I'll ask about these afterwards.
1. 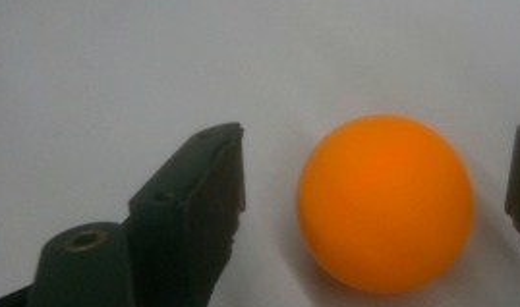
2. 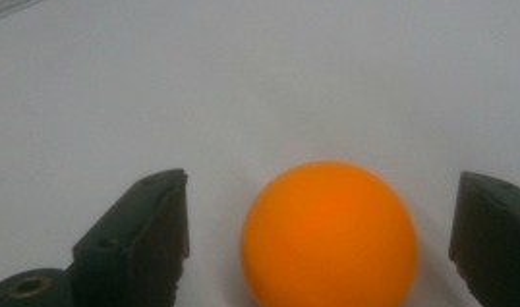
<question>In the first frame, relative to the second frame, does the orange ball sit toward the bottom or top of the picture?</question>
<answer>top</answer>
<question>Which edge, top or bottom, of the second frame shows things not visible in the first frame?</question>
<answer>top</answer>
